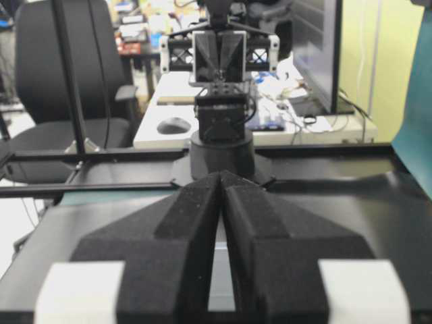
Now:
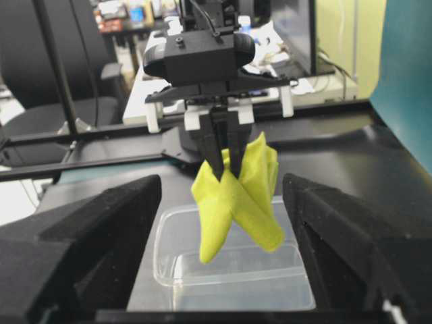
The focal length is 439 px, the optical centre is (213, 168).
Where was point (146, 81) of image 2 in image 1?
[161, 106]
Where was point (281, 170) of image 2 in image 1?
hidden
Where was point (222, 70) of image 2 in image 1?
moved
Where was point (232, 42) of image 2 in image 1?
moved
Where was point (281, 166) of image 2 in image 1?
hidden
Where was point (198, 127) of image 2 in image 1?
moved
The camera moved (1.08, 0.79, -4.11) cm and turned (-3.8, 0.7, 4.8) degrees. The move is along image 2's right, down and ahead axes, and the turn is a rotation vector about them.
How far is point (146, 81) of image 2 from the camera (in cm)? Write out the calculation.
In image 1: (161, 106)
Lens distortion: small
Corrected for the turn = (161, 106) rotated by (3.8, -0.7, -4.8) degrees = (149, 81)
Shift in x = 149 - 146 = 3 px, too small to triangulate
Depth by eye: about 141.1 cm
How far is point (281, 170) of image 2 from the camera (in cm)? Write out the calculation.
In image 1: hidden, so can't triangulate
Depth by eye: about 75.4 cm
